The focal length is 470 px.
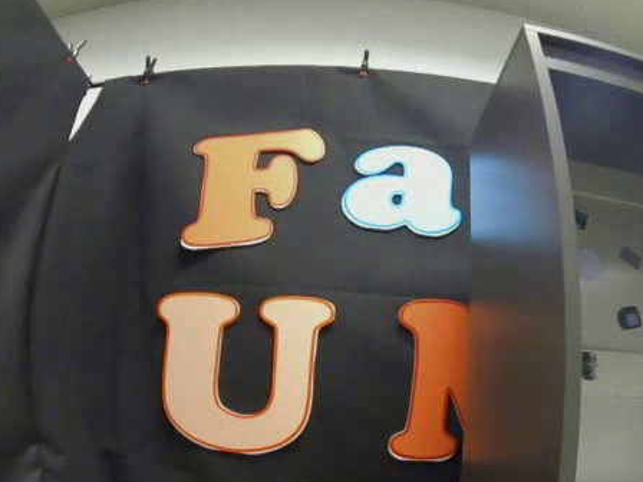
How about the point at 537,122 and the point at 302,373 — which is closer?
the point at 537,122

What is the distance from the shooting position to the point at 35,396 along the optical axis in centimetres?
68.0

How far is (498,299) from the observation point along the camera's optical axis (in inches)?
19.97

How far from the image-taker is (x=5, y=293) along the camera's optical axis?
685 mm

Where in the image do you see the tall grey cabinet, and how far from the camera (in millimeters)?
(610, 307), 585 millimeters

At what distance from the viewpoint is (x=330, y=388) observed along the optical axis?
0.701m

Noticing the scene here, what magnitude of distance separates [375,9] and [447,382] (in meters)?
1.293

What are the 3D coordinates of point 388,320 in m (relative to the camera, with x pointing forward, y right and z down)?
(0.740, 0.110, 0.148)

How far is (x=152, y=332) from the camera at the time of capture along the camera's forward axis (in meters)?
0.782

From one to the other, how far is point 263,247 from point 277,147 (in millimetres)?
259

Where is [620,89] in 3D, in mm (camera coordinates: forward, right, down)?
(465, 356, -248)

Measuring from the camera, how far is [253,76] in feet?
3.449

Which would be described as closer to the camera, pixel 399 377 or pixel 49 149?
pixel 399 377

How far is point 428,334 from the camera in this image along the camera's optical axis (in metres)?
0.717

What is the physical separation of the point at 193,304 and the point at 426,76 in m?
0.801

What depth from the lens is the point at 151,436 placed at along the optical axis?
0.714m

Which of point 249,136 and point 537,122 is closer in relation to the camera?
point 537,122

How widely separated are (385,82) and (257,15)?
536 millimetres
